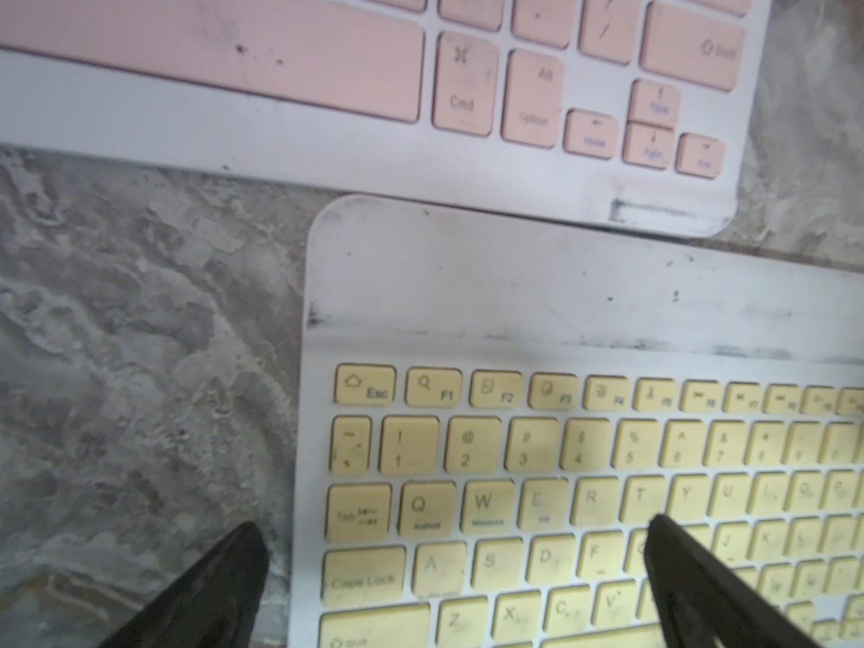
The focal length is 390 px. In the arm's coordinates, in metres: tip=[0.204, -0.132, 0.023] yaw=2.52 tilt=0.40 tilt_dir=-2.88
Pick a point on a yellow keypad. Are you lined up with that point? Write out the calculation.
Yellow keypad: at (607, 394)
Spot straight below the gripper: (449, 520)
Error right in the picture ≈ 0.045 m
Error up in the picture ≈ 0.028 m
Picture right, in the arm's axes = (cos(yaw), sin(yaw)) = (cos(2.52), sin(2.52)) = (-0.813, 0.582)
Picture up, in the arm's axes = (-sin(yaw), cos(yaw)) = (-0.582, -0.813)
Move = error right × picture right + error up × picture up = 0.045 × (-0.813, 0.582) + 0.028 × (-0.582, -0.813) = (-0.053, 0.003) m
Target = tip + move = (0.204, -0.132) + (-0.053, 0.003) = (0.151, -0.129) m
Distance to move = √((-0.053)² + 0.003²) = 0.053 m
Lined up (within 0.02 m)? 0.053 ≥ 0.02, so no
